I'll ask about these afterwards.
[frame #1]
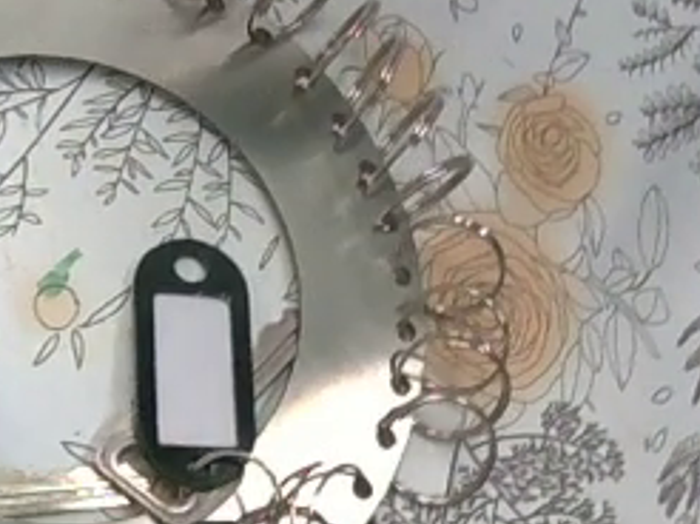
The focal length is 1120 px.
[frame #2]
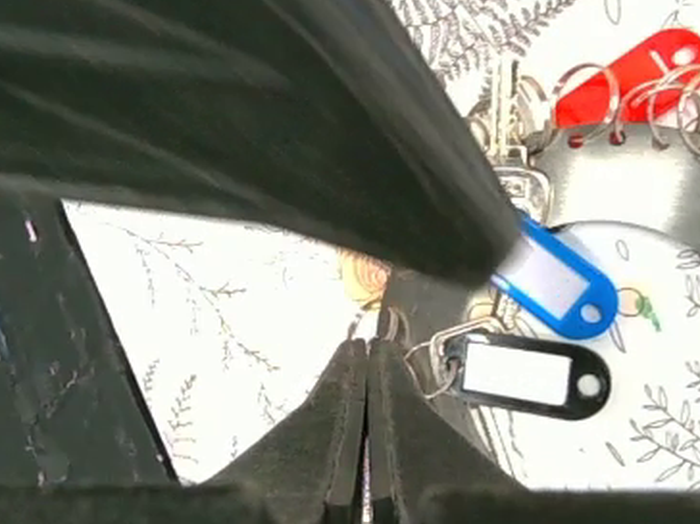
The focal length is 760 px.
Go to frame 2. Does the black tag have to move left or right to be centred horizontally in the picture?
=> left
